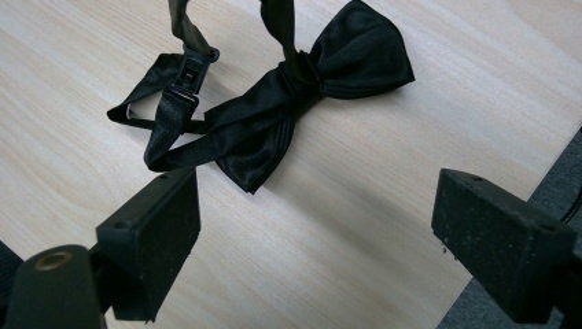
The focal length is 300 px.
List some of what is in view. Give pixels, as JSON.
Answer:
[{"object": "bow tie", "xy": [288, 103]}]

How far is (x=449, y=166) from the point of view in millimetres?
135

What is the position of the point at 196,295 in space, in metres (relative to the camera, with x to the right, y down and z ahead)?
(-0.049, 0.069, 0.156)

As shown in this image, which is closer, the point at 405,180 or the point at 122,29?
the point at 405,180

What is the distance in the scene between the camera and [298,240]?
0.146 m

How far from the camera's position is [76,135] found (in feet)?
0.565

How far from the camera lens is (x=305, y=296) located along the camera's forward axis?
0.145m

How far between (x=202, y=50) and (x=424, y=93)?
0.102m

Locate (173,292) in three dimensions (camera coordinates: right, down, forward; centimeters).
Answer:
(-6.2, 6.9, 15.8)

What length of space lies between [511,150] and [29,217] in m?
0.259

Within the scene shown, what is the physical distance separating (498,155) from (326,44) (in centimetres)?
9.3

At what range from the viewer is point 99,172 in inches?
6.60

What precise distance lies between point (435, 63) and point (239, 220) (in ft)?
0.394

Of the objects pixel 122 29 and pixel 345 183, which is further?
pixel 122 29

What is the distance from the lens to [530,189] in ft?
0.423

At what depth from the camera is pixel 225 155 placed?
140mm

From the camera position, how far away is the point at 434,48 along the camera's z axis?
0.137 meters
